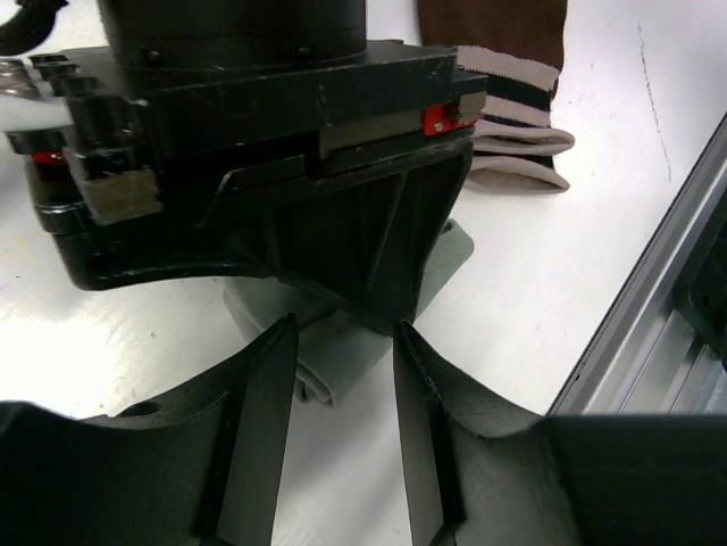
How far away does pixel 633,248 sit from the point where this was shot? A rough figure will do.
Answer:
10 inches
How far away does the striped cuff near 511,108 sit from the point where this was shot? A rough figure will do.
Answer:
9 inches
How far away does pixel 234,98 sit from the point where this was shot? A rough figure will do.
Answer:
3 inches
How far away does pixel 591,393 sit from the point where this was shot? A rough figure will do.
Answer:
9 inches
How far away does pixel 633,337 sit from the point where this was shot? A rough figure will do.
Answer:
9 inches
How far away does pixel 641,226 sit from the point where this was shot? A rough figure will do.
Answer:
10 inches
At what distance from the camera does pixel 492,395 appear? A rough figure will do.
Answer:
3 inches
